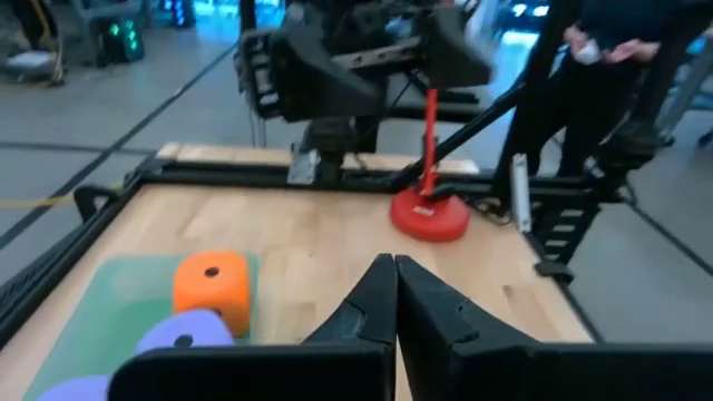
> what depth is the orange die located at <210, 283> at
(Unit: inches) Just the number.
15.7
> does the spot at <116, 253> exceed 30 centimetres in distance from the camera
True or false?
true
